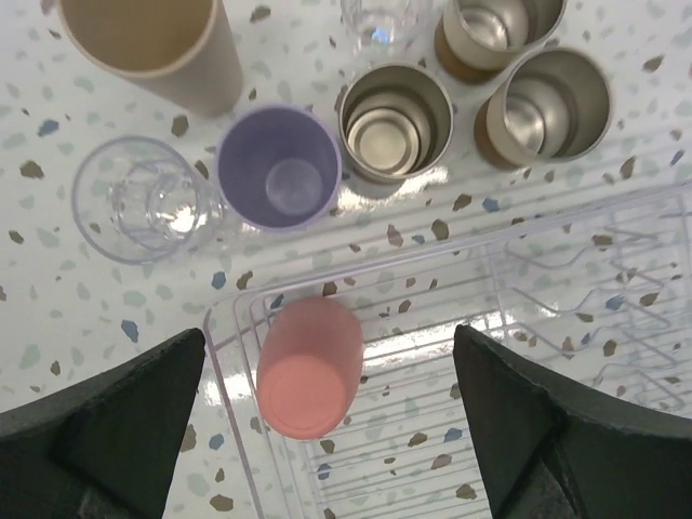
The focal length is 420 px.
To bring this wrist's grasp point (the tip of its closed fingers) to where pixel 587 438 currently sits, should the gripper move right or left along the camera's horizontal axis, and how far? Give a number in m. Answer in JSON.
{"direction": "right", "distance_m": 0.046}

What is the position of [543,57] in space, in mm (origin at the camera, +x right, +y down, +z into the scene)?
(132, -143, 290)

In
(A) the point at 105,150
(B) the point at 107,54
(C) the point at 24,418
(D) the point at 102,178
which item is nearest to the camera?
(C) the point at 24,418

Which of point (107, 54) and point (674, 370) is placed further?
point (674, 370)

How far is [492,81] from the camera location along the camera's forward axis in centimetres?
36.3

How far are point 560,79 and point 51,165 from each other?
1.367ft

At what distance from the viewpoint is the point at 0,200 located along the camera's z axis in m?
0.35

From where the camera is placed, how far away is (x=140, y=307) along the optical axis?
0.36 meters

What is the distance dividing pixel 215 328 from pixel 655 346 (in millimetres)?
399

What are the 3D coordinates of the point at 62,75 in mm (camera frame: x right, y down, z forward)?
(-243, -157, 348)

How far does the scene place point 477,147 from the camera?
1.200 feet

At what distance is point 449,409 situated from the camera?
0.38m

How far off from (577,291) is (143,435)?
0.38 metres

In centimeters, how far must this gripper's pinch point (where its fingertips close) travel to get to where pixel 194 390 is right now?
4.8

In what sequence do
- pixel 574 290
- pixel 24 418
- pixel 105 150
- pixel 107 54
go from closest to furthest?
1. pixel 24 418
2. pixel 107 54
3. pixel 105 150
4. pixel 574 290

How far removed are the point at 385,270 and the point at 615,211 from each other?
0.703ft

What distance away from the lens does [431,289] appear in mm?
372

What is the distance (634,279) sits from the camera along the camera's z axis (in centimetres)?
37.9

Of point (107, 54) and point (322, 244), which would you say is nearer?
point (107, 54)

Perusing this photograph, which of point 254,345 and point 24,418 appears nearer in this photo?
point 24,418

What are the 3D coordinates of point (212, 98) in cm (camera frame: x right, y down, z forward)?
(-10.4, -12.1, 30.9)

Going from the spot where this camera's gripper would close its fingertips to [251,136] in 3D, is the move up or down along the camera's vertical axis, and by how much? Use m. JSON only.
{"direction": "up", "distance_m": 0.108}

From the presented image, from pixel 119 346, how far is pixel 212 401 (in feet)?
0.31

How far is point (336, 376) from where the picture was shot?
23.9 centimetres

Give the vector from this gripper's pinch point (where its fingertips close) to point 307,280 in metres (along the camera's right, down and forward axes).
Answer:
(-0.031, -0.009, 0.218)

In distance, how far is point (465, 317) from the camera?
1.230ft

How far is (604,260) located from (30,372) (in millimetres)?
518
